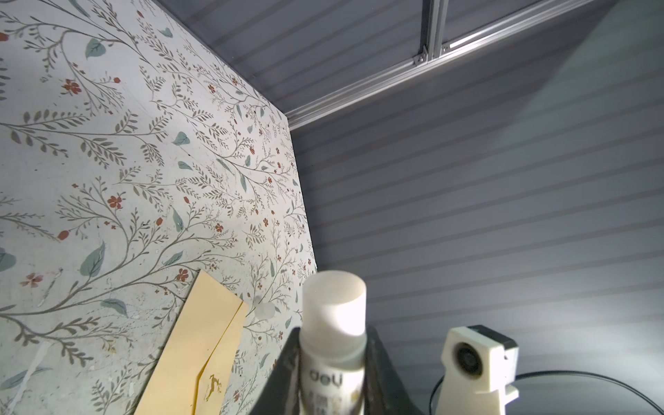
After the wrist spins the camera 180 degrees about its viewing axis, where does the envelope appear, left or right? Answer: Right
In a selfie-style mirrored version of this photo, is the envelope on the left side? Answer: No
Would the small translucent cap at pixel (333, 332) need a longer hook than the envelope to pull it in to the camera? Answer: No
